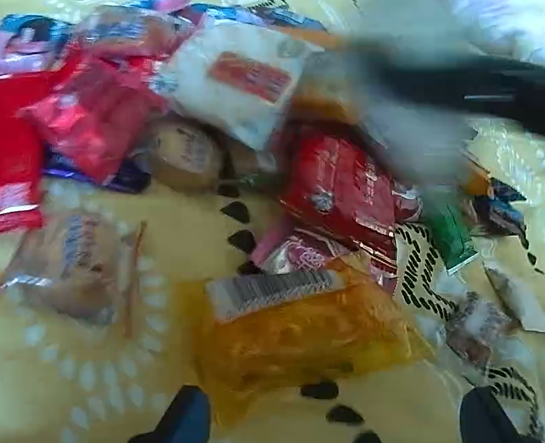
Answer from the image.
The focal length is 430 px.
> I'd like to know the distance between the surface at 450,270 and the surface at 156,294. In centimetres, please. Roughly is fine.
22
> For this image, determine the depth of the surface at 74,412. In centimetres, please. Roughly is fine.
13
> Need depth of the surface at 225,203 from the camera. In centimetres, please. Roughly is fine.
24
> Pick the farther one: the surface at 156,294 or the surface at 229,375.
surface at 156,294
